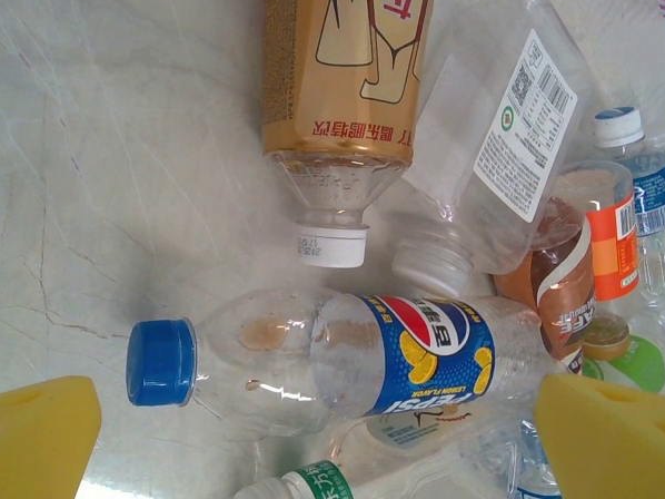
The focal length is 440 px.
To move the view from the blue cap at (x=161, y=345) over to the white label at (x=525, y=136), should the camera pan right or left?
right
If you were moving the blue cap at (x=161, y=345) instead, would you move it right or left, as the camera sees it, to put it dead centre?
right
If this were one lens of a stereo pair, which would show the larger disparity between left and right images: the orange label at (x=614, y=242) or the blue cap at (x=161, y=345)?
the blue cap
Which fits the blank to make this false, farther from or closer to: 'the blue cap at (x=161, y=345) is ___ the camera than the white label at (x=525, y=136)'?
farther from
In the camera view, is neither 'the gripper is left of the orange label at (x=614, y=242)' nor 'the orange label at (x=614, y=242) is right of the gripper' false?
yes
